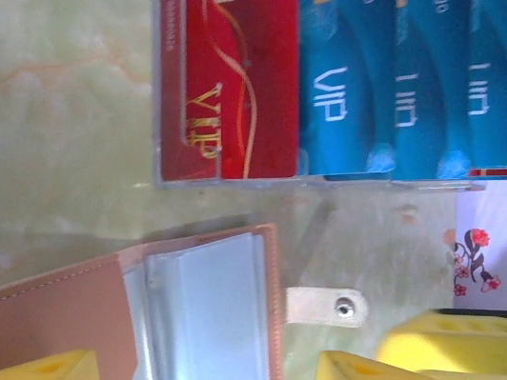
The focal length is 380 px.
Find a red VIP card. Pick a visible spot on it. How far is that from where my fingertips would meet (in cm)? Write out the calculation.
Where the fingertips would meet: at (206, 345), depth ≈ 9.5 cm
Red VIP card: at (231, 57), depth ≈ 14.2 cm
Ahead = object depth − fingertip depth = 14.2 − 9.5 = 4.7 cm
Right of the fingertips ≈ 1.0 cm
Down from the fingertips ≈ -9.5 cm
Distance = √(ahead² + right² + down²) = √(4.7² + 1.0² + (-9.5)²) = 10.6 cm
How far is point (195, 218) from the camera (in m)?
0.173
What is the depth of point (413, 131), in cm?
14.6
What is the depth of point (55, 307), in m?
0.123
